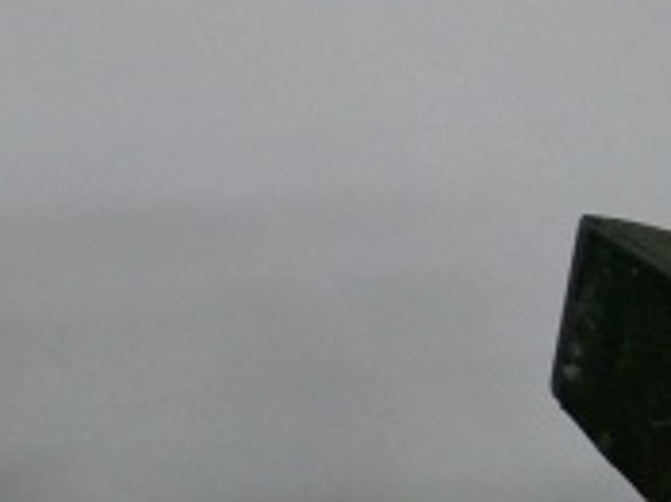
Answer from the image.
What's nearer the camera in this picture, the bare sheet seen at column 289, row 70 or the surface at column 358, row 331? the surface at column 358, row 331
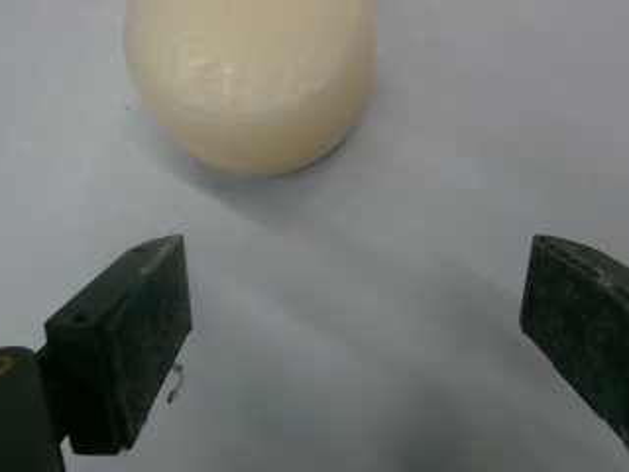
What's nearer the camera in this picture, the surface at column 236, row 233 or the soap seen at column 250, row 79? the soap seen at column 250, row 79
